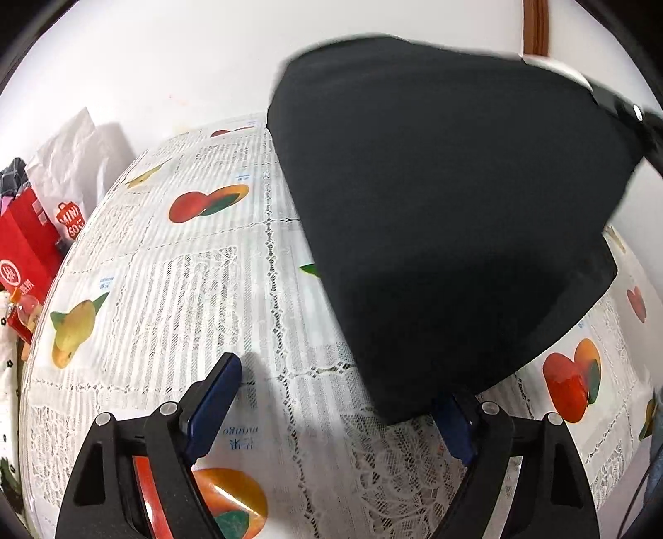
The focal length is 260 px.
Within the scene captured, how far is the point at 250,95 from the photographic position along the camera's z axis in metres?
0.38

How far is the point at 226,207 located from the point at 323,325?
0.482ft

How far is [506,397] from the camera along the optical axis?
0.334ft

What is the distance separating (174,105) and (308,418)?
0.57 m

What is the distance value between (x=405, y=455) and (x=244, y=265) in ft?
0.47

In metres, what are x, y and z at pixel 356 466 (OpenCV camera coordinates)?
(0.012, 0.076, 0.088)

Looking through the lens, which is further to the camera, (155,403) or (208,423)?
(155,403)

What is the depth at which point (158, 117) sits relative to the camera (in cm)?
34.9

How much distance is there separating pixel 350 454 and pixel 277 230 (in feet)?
0.50

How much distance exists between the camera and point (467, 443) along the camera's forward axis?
6.0cm

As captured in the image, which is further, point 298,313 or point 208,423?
point 298,313

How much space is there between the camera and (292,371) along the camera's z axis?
117 mm

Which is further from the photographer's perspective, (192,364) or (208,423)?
(192,364)

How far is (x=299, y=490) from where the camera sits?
0.08 meters

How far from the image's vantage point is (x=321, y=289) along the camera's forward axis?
148mm

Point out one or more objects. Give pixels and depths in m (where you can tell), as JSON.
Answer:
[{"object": "white bag", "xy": [78, 166]}, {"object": "red shopping bag", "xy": [30, 244]}, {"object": "large black garment", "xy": [448, 215]}, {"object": "fruit-print tablecloth", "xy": [186, 291], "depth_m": 0.148}]

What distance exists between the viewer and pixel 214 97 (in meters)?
0.36

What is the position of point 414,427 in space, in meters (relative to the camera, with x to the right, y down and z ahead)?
(0.040, 0.064, 0.098)
